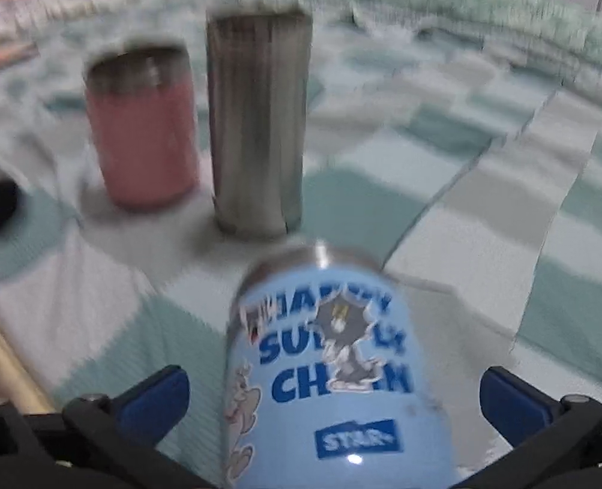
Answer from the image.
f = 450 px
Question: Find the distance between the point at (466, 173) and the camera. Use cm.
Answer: 40.0 centimeters

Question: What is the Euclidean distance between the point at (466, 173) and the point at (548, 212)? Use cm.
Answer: 8.7 centimeters

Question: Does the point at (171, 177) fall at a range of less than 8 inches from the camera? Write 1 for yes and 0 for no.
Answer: 0

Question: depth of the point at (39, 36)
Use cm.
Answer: 82.9 centimeters

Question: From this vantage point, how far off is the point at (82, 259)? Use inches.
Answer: 10.5 inches

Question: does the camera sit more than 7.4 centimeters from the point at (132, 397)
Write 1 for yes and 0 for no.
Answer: 1

